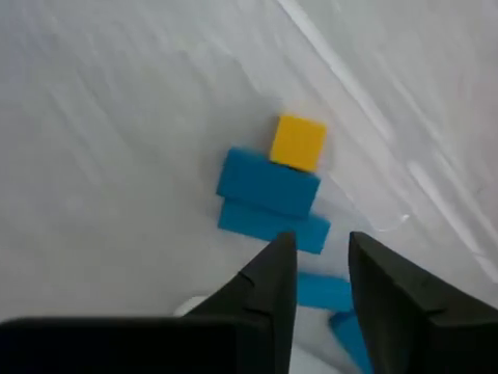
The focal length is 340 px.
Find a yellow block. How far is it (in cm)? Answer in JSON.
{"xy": [299, 140], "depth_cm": 21.0}
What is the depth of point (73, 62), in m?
0.217
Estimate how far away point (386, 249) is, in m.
0.089
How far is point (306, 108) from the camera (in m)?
0.235
